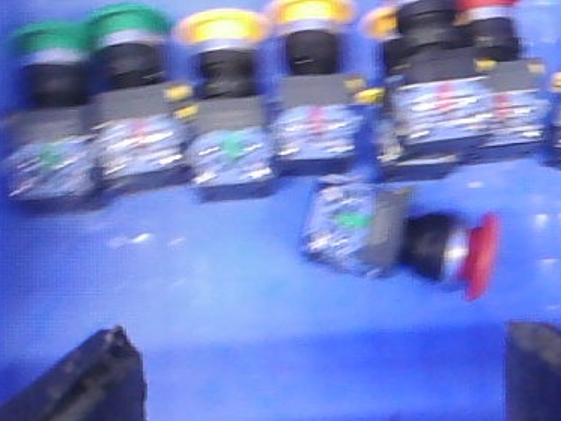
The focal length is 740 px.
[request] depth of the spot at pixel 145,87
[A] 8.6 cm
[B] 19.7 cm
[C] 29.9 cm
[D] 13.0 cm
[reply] C
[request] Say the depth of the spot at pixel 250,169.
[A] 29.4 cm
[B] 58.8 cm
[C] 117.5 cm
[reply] A
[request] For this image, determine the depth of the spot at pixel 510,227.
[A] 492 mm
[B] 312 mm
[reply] B
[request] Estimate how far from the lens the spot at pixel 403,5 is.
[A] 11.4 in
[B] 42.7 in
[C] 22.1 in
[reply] A
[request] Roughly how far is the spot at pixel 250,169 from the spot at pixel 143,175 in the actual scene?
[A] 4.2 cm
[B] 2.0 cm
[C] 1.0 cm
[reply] A
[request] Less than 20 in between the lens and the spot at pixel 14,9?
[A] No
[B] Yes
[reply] B
